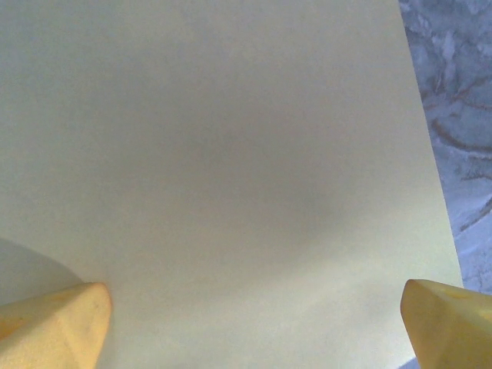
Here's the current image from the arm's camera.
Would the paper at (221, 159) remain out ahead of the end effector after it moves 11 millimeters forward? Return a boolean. true
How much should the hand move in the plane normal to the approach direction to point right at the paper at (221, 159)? left 1.1 centimeters, then up 3.7 centimeters
